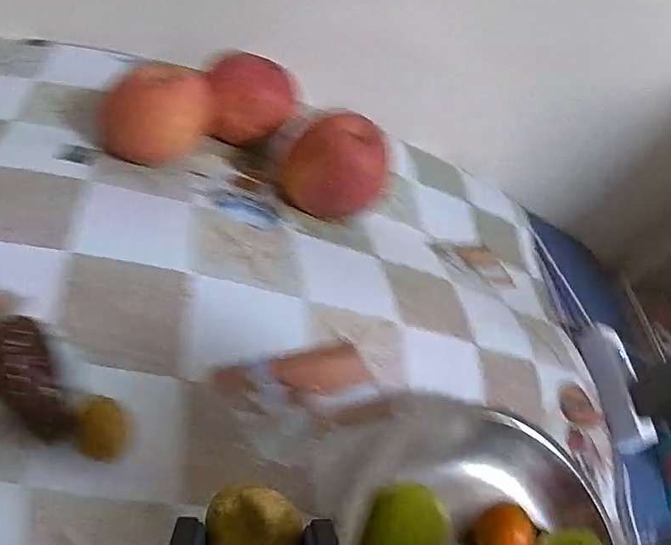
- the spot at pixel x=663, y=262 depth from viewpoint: 64.1 cm
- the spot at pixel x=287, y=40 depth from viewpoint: 42.8 cm
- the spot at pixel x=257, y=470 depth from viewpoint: 22.3 cm
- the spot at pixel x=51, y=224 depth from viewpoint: 24.8 cm
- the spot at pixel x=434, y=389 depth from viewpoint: 30.8 cm
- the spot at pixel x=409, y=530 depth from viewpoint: 20.5 cm
